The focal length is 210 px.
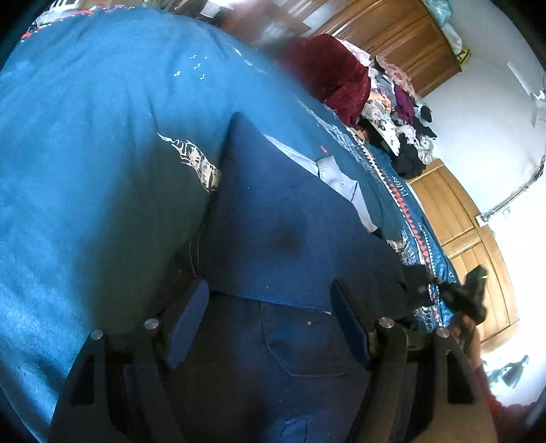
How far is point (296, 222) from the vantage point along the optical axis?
0.731 feet

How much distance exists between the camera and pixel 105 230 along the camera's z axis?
0.100 m

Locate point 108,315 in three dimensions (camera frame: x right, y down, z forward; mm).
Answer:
(-91, 50, 81)

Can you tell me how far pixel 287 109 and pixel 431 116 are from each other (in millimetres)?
1957

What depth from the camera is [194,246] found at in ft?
0.478

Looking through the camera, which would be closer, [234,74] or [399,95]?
[234,74]

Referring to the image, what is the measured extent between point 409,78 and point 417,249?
1969 mm

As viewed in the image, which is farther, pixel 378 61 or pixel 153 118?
pixel 378 61

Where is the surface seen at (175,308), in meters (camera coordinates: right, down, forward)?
(-0.041, 0.035, 0.077)

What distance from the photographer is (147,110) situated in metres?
0.158

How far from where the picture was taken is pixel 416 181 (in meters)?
1.372

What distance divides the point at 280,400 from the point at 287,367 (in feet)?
0.091

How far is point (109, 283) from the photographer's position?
0.296ft

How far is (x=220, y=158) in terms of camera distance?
0.699 ft

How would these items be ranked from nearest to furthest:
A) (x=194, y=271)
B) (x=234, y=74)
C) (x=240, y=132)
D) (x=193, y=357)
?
(x=193, y=357) < (x=194, y=271) < (x=240, y=132) < (x=234, y=74)

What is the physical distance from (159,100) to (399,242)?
25.49 inches

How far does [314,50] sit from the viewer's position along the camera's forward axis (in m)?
1.023

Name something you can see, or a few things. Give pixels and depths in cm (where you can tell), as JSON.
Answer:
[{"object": "maroon cloth", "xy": [328, 75], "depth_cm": 112.2}, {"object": "dark navy garment", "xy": [290, 239], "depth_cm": 20.6}, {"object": "blue patterned bedspread", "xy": [85, 153]}]
